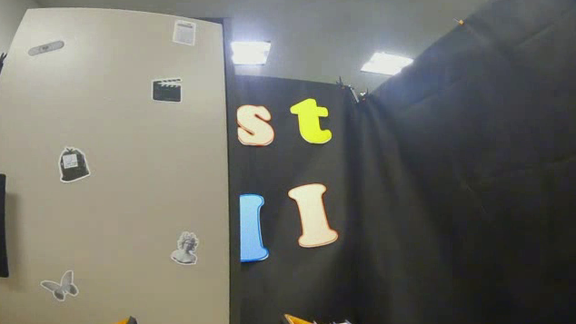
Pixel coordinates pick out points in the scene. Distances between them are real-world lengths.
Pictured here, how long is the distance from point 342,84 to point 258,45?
1.436 m

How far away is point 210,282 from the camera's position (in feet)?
1.155

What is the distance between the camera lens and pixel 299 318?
93.7cm

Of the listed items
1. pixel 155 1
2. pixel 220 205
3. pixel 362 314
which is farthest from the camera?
pixel 155 1

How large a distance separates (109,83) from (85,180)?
0.495ft

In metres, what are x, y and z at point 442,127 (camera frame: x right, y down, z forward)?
(0.561, -0.148, 0.915)

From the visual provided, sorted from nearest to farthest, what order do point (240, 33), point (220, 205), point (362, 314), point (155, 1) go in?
1. point (220, 205)
2. point (362, 314)
3. point (155, 1)
4. point (240, 33)

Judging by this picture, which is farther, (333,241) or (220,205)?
(333,241)

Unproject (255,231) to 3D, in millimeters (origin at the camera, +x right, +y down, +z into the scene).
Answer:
(-114, 296, 1042)

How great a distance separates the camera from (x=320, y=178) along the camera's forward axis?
121.4cm

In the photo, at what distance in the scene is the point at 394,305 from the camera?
0.877 meters

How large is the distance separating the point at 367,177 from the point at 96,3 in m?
2.519

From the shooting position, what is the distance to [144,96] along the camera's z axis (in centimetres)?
34.0

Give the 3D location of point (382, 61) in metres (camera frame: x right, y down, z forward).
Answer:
(1.087, -1.232, 2.866)

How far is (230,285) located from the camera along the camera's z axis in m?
0.372

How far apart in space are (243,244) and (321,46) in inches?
96.01

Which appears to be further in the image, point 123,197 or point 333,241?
point 333,241

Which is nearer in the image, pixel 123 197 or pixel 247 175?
pixel 123 197

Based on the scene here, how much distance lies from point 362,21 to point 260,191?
2186 millimetres

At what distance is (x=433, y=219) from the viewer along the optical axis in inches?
35.20

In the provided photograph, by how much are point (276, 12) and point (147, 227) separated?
247.7 cm

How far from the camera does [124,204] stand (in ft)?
0.980

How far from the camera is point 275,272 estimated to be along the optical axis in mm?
994
